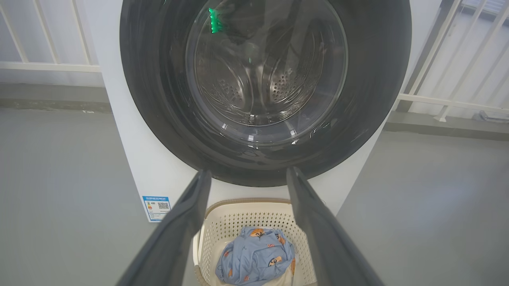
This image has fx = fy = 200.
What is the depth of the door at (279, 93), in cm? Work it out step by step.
Physical size: about 45.6 cm
Edge pixels: (131, 93), (397, 93)
Apparent size = 397 - 131 = 266 px
Distance = focal length * physical size / apparent size = 200 * 45.6 / 266 = 34.3 cm
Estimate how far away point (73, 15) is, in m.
0.864
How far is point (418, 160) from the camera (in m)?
1.012
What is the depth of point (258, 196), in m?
0.526
